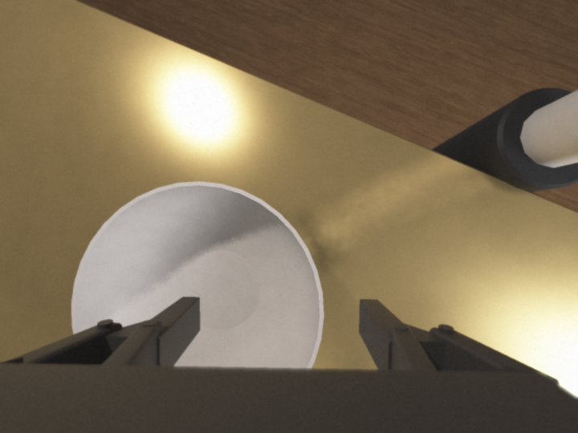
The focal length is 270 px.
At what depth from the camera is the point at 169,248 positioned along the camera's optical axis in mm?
261

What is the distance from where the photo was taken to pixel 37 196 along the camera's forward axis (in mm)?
284

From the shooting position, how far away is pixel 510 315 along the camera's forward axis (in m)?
0.26

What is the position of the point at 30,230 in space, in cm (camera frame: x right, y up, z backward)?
(-26.7, -1.5, -28.4)

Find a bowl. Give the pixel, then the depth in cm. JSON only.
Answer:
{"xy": [209, 264], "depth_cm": 26.8}

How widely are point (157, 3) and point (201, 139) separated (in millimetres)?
1247

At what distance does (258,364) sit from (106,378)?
225mm

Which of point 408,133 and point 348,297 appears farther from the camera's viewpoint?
point 408,133

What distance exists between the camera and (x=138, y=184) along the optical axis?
279 mm

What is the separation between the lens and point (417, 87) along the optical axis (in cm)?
105.4

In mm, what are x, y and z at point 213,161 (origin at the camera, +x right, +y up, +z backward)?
(-75, 55, -275)

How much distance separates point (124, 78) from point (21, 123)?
4.74 inches

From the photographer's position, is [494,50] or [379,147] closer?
[379,147]

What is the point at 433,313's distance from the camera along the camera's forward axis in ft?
0.85

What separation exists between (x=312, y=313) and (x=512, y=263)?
197 mm

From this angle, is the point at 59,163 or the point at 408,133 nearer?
the point at 59,163

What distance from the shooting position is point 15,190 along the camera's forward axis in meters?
0.29

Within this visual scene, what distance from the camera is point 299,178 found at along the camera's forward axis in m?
0.27
